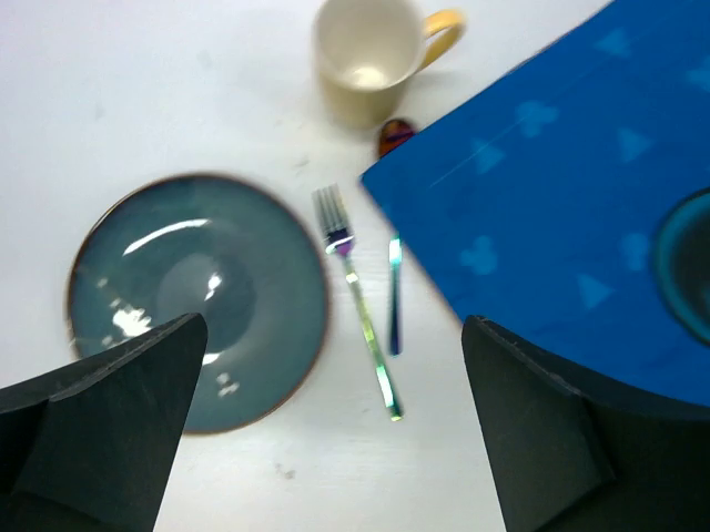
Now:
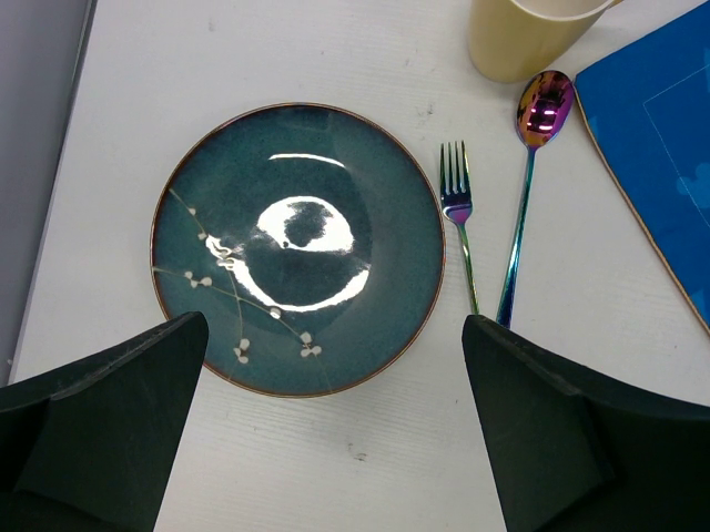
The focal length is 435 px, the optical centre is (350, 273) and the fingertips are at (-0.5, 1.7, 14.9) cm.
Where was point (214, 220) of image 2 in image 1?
[124, 286]
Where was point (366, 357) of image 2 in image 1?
[278, 385]
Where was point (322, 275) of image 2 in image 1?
[228, 321]
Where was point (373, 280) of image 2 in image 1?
[273, 318]
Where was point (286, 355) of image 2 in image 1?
[206, 397]
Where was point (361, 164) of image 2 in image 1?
[245, 221]
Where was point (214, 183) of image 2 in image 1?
[119, 254]
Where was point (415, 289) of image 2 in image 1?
[309, 321]
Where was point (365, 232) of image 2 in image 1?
[259, 278]
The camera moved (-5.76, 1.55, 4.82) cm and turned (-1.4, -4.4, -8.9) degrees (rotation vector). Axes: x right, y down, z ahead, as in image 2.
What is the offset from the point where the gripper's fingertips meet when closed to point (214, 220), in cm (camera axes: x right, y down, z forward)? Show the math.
Same point in image 1: (124, 286)
Lens distortion: small
Without the rotation = (124, 286) rotated by (1.4, 4.4, 8.9) degrees = (166, 244)
Disparity in x = 166 - 214 = -48 px
Pixels from centre = 166 - 350 = -184 px
Depth = (focal length * move right - pixels from centre * move ahead) / disparity = (435 * (-5.76) - (-184) * 4.82) / (-48) = (-2505.6 - (-886.88)) / (-48) = -1618.72 / (-48) = 33.7 cm
Right of the camera = (x - centre x) * depth / focal length = (214 - 350) * 33.7 / 435 = -10.5 cm
Down from the camera = (y - centre y) * depth / focal length = (220 - 273) * 33.7 / 435 = -4.1 cm
Offset = (right, down, depth) - fingertips = (-10.5, -4.1, 33.7) - (-0.5, 1.7, 14.9) = (-10.0, -5.8, 18.8) cm
If I closed now, would that point be between the fingertips? no
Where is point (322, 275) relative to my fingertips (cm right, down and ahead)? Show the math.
Same point in image 1: (228, 321)
Lens distortion: small
Without the rotation = (228, 321) rotated by (1.4, 4.4, 8.9) degrees = (258, 293)
Disparity in x = 258 - 322 = -64 px
Pixels from centre = 258 - 350 = -92 px
Depth = (focal length * move right - pixels from centre * move ahead) / disparity = (435 * (-5.76) - (-92) * 4.82) / (-64) = (-2505.6 - (-443.44)) / (-64) = -2062.16 / (-64) = 32.2 cm
Right of the camera = (x - centre x) * depth / focal length = (322 - 350) * 32.2 / 435 = -2.1 cm
Down from the camera = (y - centre y) * depth / focal length = (275 - 273) * 32.2 / 435 = 0.1 cm
Offset = (right, down, depth) - fingertips = (-2.1, 0.1, 32.2) - (-0.5, 1.7, 14.9) = (-1.6, -1.6, 17.3) cm
If I closed now, would that point be between the fingertips? no
